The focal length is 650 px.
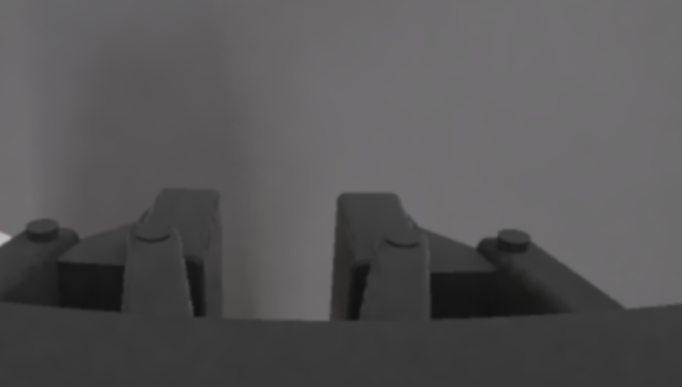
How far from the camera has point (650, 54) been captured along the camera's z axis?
32.6cm

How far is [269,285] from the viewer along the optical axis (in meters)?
0.280

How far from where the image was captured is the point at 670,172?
310 mm

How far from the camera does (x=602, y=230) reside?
299 millimetres
